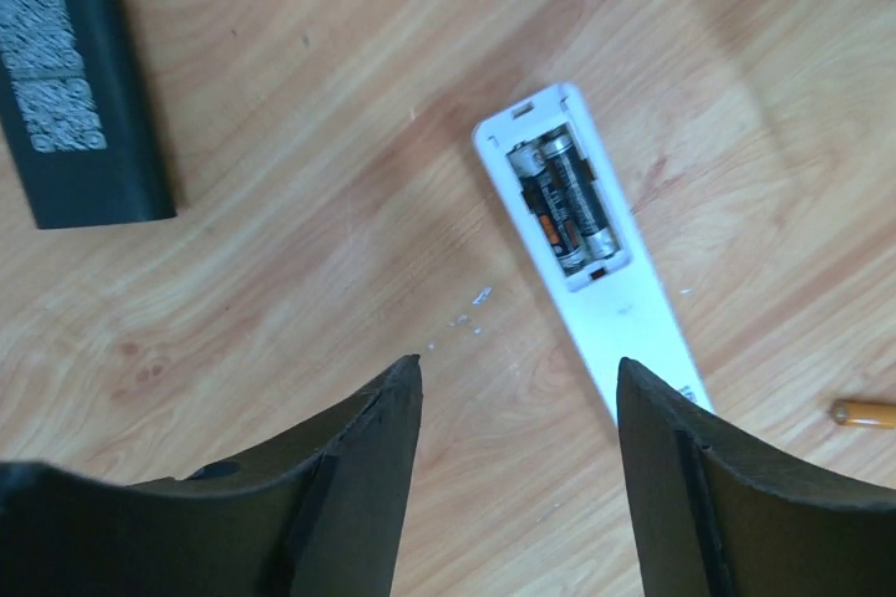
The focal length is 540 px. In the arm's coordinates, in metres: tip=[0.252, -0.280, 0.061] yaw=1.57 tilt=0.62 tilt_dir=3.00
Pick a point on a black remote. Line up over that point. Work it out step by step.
Black remote: at (67, 112)
Going straight down, the gripper lands at: (504, 310)
Error right in the image ≈ -0.125 m
Error up in the image ≈ 0.066 m
Image right, in the arm's axes = (cos(yaw), sin(yaw)) = (cos(1.57), sin(1.57)) = (0.001, 1.000)
Image up, in the arm's axes = (-sin(yaw), cos(yaw)) = (-1.000, 0.001)
Move = error right * image right + error up * image up = -0.125 * (0.001, 1.000) + 0.066 * (-1.000, 0.001) = (-0.066, -0.125) m
Target = tip + move = (0.252, -0.280) + (-0.066, -0.125) = (0.186, -0.405) m
Distance to move = sqrt((-0.066)^2 + (-0.125)^2) = 0.141 m
Lined up already (within 0.02 m)? 0.141 >= 0.02, so no
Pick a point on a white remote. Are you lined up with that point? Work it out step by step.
White remote: at (634, 311)
Going straight down, the gripper lands at: (504, 310)
Error right in the image ≈ 0.043 m
Error up in the image ≈ 0.005 m
Image right, in the arm's axes = (cos(yaw), sin(yaw)) = (cos(1.57), sin(1.57)) = (0.001, 1.000)
Image up, in the arm's axes = (-sin(yaw), cos(yaw)) = (-1.000, 0.001)
Move = error right * image right + error up * image up = 0.043 * (0.001, 1.000) + 0.005 * (-1.000, 0.001) = (-0.005, 0.043) m
Target = tip + move = (0.252, -0.280) + (-0.005, 0.043) = (0.247, -0.237) m
Distance to move = sqrt((-0.005)^2 + 0.043^2) = 0.043 m
Lined up (within 0.02 m)? 0.043 >= 0.02, so no
